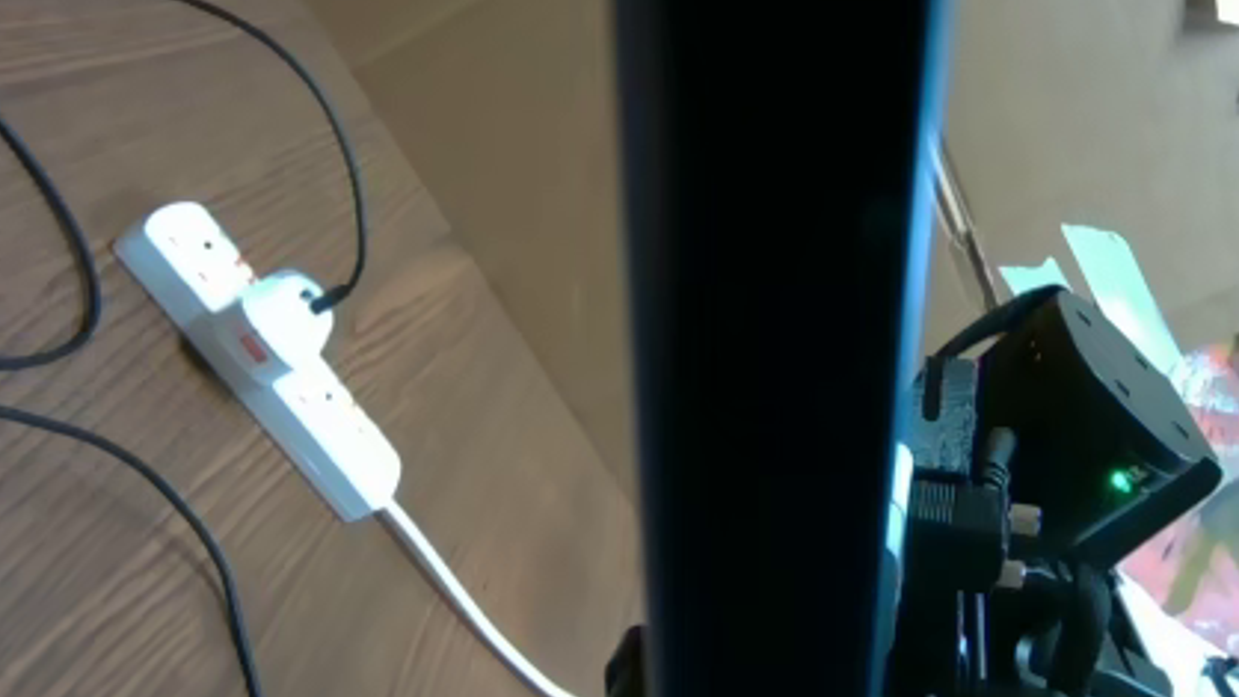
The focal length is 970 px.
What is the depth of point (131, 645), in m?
0.427
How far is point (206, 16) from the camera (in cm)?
67.0
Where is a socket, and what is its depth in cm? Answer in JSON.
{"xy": [176, 250], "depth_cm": 51.2}
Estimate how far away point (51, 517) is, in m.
0.414
